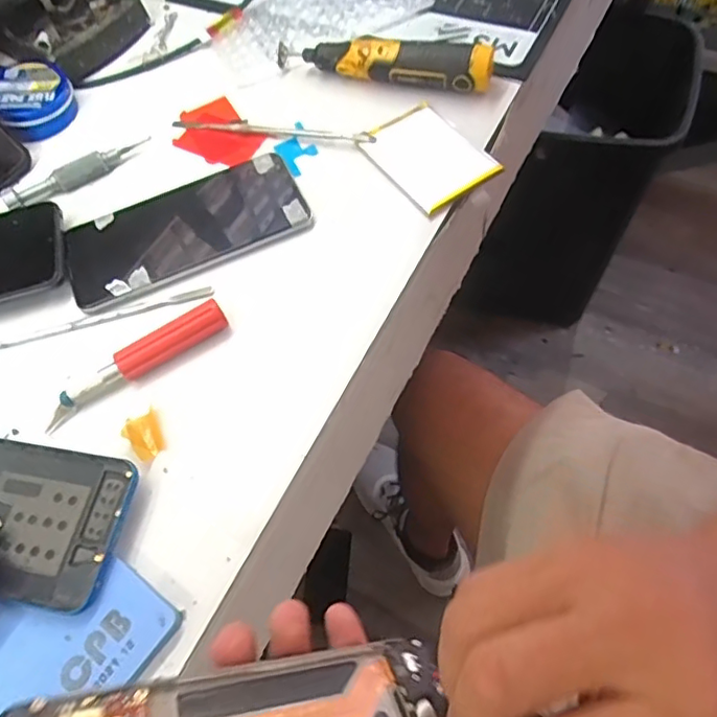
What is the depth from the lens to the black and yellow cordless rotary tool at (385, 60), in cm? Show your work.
Opposite edges: (277, 56), (494, 68)
Physical size across the view ≈ 16.3 cm
Size in the image = √((494 − 277)² + (68 − 56)²) = 217 px
Focal length ≈ 600 px
Depth = focal length × physical size ÷ size in the image = 600 × 16.3 ÷ 217 = 45.1 cm
